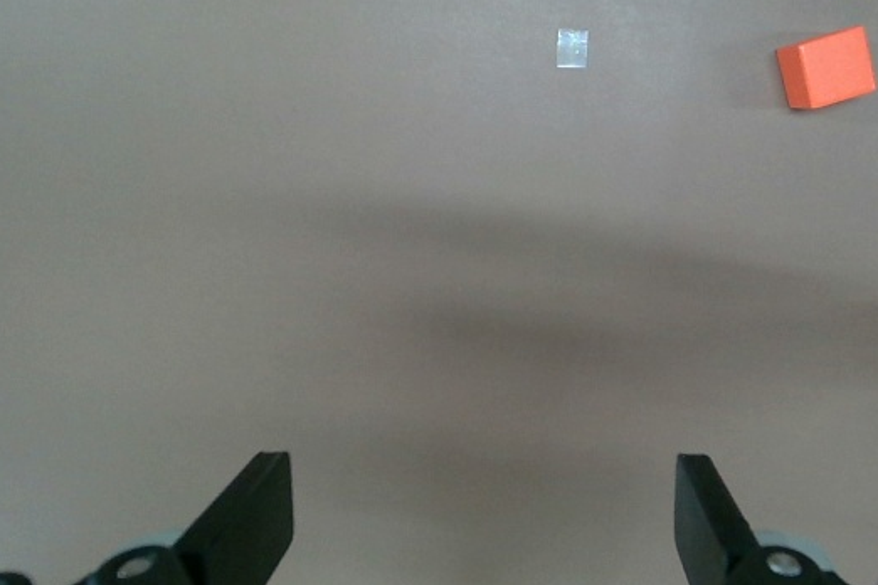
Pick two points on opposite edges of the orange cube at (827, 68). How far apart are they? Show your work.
Real size ≈ 4.8 cm
Opposite edges: (819, 38), (836, 101)
Size in the image = √((836 − 819)² + (101 − 38)²) = 65 px
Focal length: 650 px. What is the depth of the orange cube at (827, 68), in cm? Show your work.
Distance from the camera = focal length × real size ÷ size in the image = 650 × 4.8 ÷ 65 = 48.0 cm
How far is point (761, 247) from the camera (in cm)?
55.5
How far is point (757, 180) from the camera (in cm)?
54.5
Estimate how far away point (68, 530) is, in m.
0.63
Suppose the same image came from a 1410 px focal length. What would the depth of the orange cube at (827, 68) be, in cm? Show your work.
Distance from the camera = focal length × real size ÷ size in the image = 1410 × 4.8 ÷ 65 = 104.1 cm
